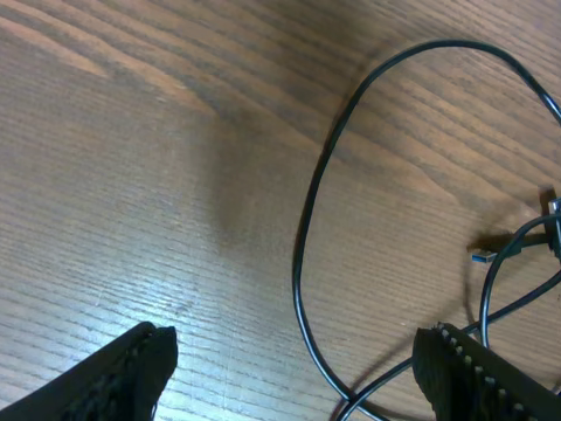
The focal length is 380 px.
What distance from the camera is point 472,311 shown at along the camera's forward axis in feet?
0.80

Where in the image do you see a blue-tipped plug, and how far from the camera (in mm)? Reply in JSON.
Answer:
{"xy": [484, 254], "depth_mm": 243}

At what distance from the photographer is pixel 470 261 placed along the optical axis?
24.2 cm

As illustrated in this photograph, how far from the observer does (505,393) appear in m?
0.07

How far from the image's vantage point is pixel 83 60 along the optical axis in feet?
0.68

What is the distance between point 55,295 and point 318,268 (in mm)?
143

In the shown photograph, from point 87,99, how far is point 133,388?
6.75 inches

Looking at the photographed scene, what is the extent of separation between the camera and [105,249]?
208 millimetres

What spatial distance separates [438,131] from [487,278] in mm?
101

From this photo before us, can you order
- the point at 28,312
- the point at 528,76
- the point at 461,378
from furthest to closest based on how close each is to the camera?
the point at 528,76 → the point at 28,312 → the point at 461,378

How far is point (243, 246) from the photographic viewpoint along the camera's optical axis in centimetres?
21.9

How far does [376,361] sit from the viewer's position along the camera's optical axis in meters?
0.23

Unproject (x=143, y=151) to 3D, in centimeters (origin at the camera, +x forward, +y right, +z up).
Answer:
(21.1, -7.5, 3.2)

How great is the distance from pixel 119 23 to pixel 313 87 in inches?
4.43

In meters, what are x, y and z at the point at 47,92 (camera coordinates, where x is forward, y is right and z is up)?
(0.204, -0.123, 0.062)

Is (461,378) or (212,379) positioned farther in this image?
(212,379)

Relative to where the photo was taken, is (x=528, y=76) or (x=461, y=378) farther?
(x=528, y=76)

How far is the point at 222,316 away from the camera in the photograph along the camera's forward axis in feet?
0.71
